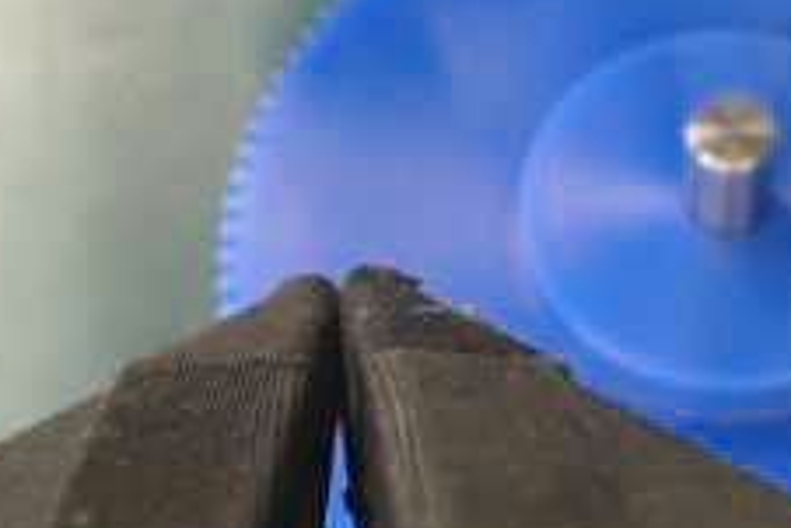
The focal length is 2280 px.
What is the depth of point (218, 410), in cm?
12.6
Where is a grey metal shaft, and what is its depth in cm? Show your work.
Position in the image: (733, 134)
Edge pixels: (731, 92), (731, 232)
Apparent size = 232 - 92 = 140 px
Real size ≈ 2.0 cm
Depth = focal length × real size / apparent size = 2280 × 2.0 / 140 = 32.6 cm
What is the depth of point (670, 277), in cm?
31.4
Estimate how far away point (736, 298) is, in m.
0.311
